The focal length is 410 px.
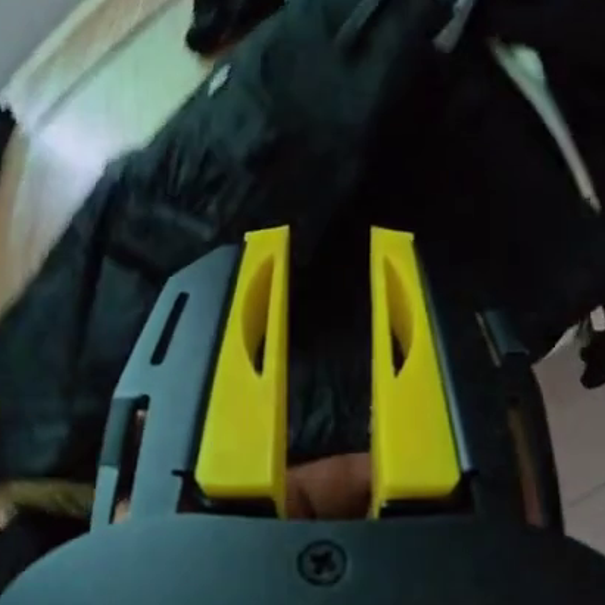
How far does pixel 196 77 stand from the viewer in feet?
1.730

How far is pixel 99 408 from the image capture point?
0.382 m

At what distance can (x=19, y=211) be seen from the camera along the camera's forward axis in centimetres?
74.5

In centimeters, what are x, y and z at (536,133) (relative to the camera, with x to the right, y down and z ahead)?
(15.2, -10.8, 22.7)

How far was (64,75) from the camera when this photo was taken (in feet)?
3.116

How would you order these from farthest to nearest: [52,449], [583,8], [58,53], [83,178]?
1. [58,53]
2. [83,178]
3. [52,449]
4. [583,8]

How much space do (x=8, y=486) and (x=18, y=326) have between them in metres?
0.238

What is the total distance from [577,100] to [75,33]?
153.5 cm

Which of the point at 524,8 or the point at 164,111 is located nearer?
the point at 524,8

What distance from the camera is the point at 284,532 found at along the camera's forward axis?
52mm

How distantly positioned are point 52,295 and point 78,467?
0.232 m

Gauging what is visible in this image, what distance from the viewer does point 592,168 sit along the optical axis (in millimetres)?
211

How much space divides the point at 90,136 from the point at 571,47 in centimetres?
73.9

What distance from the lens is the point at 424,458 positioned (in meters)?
0.065

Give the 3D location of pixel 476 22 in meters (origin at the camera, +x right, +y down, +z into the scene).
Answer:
(0.133, -0.215, 0.255)

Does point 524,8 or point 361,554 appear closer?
point 361,554

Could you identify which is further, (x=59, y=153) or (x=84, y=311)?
(x=59, y=153)

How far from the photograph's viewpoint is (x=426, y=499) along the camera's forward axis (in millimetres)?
62

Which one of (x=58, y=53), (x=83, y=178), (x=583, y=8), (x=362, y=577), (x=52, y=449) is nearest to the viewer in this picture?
(x=362, y=577)

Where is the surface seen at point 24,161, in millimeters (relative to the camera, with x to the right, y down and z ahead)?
(-688, -324, 850)

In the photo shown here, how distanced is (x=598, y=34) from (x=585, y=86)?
4.8 cm

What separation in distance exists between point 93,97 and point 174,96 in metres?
0.331

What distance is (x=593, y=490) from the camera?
626 millimetres
